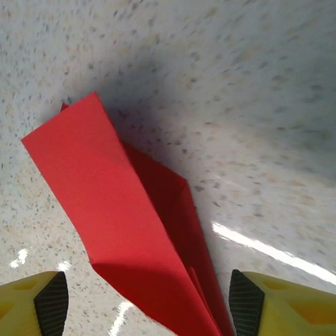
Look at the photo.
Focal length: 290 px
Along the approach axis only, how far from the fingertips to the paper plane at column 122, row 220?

6.3 cm

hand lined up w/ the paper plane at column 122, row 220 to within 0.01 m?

no

